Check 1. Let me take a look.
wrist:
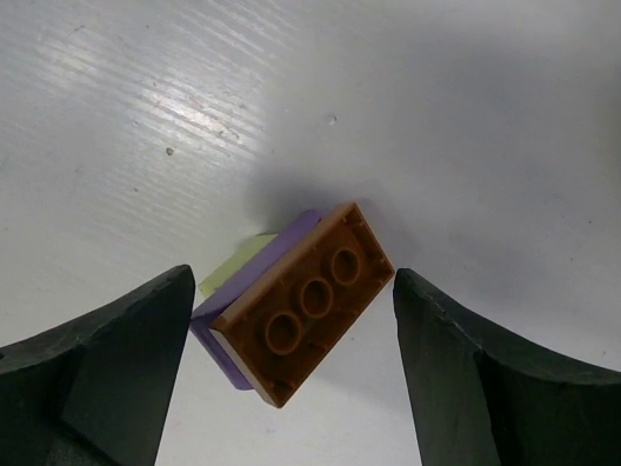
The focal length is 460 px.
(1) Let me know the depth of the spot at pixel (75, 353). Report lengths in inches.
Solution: 3.2in
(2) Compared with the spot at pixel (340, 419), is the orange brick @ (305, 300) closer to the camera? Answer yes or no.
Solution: yes
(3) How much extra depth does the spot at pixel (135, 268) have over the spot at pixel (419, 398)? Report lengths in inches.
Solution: 3.1in
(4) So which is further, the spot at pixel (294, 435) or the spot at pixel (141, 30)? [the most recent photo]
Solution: the spot at pixel (294, 435)
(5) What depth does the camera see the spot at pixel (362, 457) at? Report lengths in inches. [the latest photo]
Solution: 8.9in
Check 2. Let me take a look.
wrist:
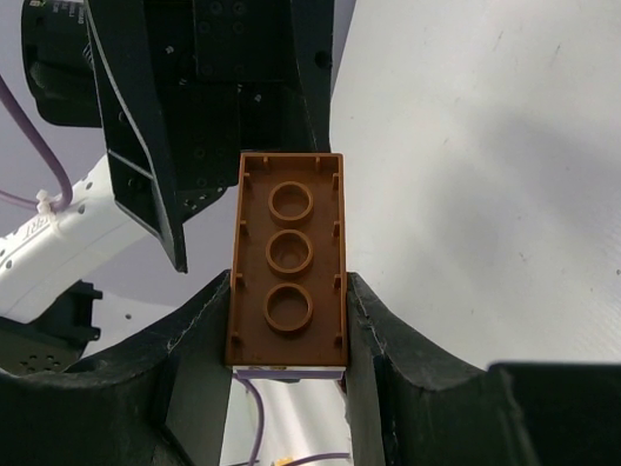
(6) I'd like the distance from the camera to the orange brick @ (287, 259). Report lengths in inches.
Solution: 5.2in
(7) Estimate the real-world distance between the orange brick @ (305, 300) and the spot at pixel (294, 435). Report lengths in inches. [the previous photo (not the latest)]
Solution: 4.7in
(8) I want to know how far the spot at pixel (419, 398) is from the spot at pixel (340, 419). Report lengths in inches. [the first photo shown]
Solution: 4.4in
